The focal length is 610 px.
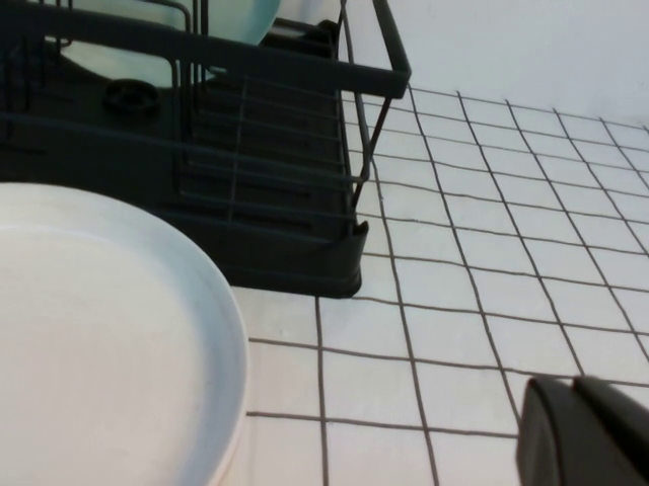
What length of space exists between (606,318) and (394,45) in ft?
0.730

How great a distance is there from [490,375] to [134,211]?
8.02 inches

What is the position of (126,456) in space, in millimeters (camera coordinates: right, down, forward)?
(-76, 83, 248)

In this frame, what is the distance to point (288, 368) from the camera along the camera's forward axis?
303 millimetres

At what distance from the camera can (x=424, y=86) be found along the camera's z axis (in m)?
0.578

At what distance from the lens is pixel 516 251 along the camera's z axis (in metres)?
0.416

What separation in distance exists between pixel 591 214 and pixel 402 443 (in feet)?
0.916

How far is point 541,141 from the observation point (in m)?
0.543

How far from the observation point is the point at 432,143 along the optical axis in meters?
0.498

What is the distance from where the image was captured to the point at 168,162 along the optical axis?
372 mm

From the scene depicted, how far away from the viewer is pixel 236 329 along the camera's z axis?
0.901 ft

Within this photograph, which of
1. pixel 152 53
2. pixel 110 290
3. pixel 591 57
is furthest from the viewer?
pixel 591 57

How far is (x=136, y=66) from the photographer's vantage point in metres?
0.445

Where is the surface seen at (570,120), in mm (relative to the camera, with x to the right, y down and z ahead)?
(241, -123, 586)

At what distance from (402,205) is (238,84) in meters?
0.163

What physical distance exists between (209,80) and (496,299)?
269mm

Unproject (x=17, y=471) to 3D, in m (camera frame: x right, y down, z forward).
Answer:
(-0.114, 0.085, 0.235)

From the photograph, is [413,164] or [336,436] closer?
[336,436]

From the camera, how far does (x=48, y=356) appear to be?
273 millimetres

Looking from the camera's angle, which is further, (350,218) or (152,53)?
(350,218)

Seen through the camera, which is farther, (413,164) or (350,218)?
(413,164)

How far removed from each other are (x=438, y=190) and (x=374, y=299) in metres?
0.135

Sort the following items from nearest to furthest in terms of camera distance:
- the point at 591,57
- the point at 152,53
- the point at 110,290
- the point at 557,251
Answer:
the point at 152,53, the point at 110,290, the point at 557,251, the point at 591,57
